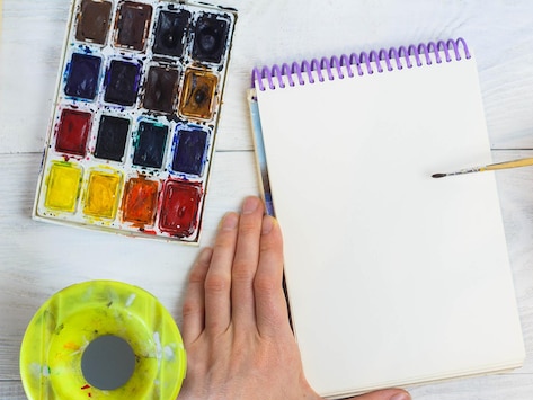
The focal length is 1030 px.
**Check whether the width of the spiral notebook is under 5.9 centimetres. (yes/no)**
no

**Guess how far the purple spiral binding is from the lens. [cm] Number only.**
68.0

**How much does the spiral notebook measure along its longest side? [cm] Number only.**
22.0

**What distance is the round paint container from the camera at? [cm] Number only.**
60.7

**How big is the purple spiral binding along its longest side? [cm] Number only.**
14.3

